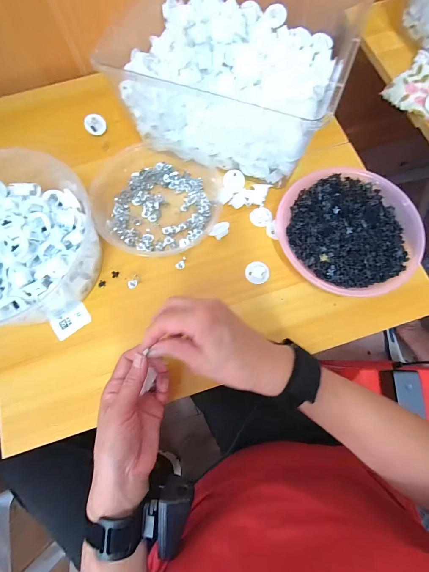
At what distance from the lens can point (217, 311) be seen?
10.22 inches

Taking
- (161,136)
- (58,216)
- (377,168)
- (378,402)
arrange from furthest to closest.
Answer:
1. (377,168)
2. (161,136)
3. (58,216)
4. (378,402)

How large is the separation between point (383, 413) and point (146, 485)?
23.2 centimetres

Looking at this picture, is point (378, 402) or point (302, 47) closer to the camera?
point (378, 402)

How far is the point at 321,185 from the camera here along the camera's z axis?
1.399 feet

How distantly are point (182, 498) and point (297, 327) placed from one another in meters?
0.242

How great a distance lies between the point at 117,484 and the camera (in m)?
0.262

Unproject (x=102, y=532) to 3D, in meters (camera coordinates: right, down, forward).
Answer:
(-0.098, 0.215, 0.252)

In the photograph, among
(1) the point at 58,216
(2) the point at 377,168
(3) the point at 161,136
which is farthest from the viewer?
(2) the point at 377,168

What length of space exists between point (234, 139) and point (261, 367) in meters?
0.308

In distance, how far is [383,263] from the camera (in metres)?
0.388

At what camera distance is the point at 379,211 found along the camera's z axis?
41.7cm

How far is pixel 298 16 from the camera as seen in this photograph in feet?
1.820

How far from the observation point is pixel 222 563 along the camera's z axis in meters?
0.249

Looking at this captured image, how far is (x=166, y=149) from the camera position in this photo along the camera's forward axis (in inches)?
18.15

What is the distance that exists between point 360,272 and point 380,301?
52 mm

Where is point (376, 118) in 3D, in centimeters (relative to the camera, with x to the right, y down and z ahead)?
(53.7, -55.5, 95.7)

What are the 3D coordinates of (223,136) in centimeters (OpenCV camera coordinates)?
(1.2, -20.9, 40.4)

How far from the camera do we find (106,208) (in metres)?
0.438

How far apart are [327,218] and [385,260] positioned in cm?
9.7

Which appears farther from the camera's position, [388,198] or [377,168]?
[377,168]

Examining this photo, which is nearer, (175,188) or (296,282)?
(296,282)

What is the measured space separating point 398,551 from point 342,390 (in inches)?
4.31
